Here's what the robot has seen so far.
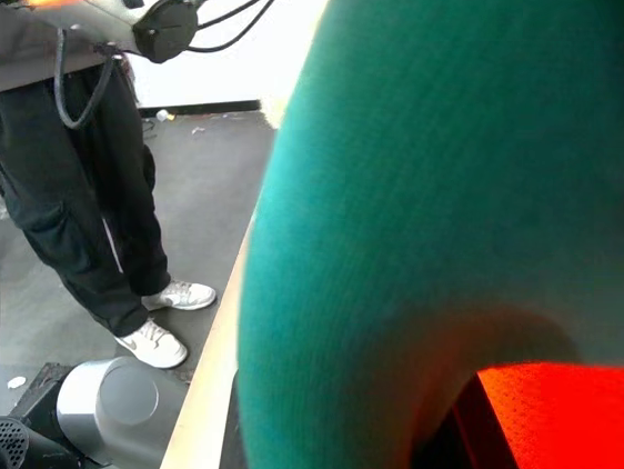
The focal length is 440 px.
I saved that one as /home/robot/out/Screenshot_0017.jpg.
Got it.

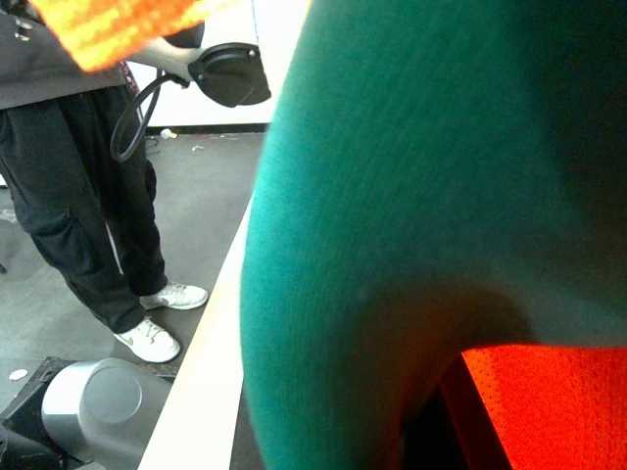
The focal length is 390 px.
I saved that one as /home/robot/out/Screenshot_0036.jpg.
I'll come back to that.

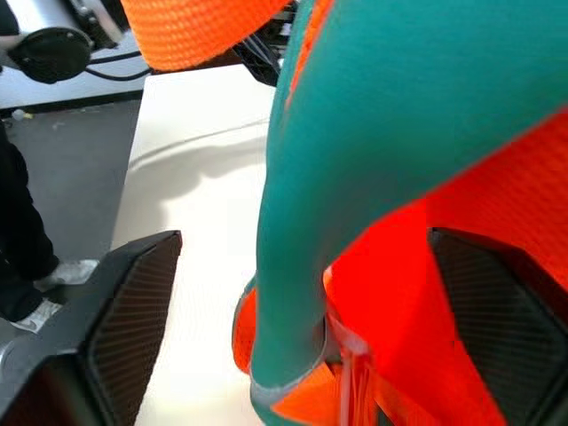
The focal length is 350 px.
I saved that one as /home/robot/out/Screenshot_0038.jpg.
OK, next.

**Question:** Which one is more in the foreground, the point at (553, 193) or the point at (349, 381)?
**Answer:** The point at (553, 193) sits closer.

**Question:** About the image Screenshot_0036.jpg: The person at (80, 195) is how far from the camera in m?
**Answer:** 0.867 metres or so.

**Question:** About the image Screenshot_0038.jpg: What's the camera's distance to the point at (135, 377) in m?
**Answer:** Its depth is about 0.070 metres.

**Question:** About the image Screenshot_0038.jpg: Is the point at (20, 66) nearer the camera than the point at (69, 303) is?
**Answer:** No

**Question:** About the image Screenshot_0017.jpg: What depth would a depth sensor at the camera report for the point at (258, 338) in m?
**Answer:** 0.055 metres, roughly.

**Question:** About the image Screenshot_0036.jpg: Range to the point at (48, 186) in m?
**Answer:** Depth: 0.815 metres.

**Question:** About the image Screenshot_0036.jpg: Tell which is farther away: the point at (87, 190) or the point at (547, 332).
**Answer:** Looks like the point at (87, 190).

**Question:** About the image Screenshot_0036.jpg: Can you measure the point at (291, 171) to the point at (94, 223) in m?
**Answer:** I get 1.006 metres.

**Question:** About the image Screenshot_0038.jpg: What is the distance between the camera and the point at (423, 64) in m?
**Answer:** I'd say 0.058 metres.

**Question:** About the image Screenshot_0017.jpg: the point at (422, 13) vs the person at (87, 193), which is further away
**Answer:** I think the person at (87, 193).

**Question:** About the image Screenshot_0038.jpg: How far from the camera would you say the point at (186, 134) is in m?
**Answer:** The point at (186, 134) sits about 0.440 metres away.

